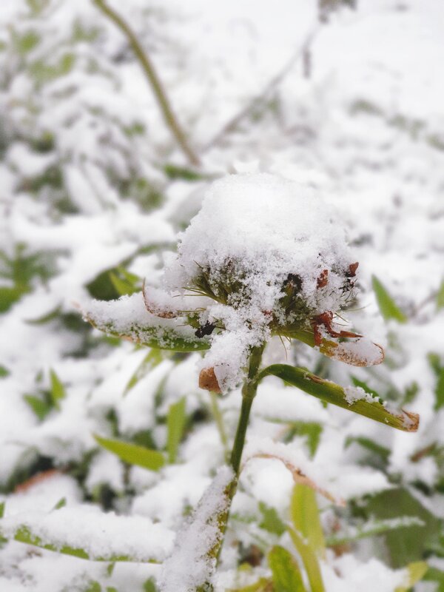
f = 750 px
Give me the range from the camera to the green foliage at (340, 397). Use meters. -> 0.157
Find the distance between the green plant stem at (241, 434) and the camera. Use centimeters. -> 17.0
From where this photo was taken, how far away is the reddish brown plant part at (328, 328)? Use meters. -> 0.156
